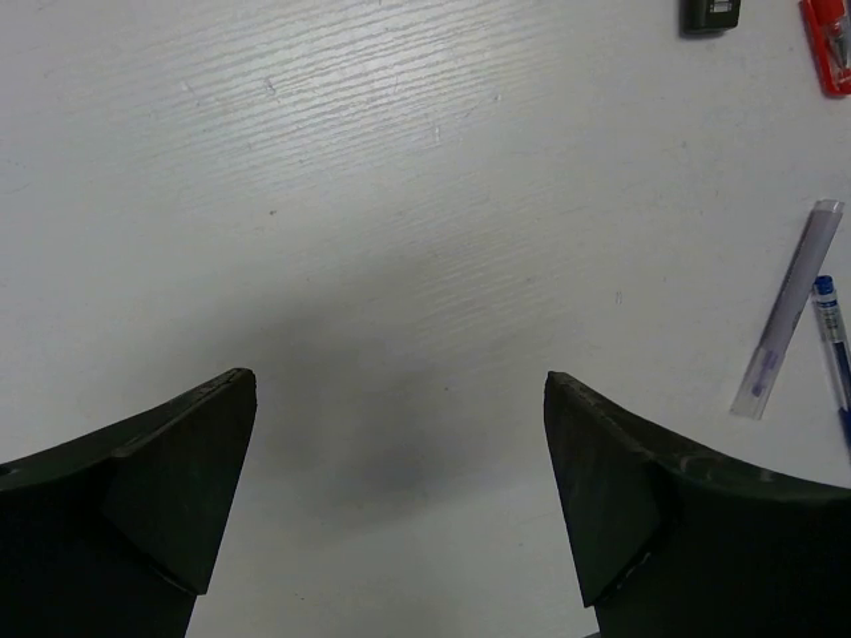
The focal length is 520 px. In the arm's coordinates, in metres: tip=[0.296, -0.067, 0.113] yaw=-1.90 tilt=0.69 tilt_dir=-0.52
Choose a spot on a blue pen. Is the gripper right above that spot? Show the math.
Blue pen: pixel (831, 322)
Going straight down, the gripper lands at: (373, 313)
Offset right in the image: about 0.246 m
Offset up in the image: about -0.010 m
Image right, in the arm's axes = (cos(yaw), sin(yaw)) = (cos(-1.90), sin(-1.90)) = (-0.323, -0.946)
Image up, in the arm's axes = (-sin(yaw), cos(yaw)) = (0.946, -0.323)
Move = offset right * image right + offset up * image up = 0.246 * (-0.323, -0.946) + (-0.010) * (0.946, -0.323) = (-0.089, -0.229) m
Target = tip + move = (0.296, -0.067) + (-0.089, -0.229) = (0.207, -0.296) m
Length of the move = sqrt((-0.089)^2 + (-0.229)^2) = 0.246 m
Lined up (within 0.02 m)? 0.246 >= 0.02, so no
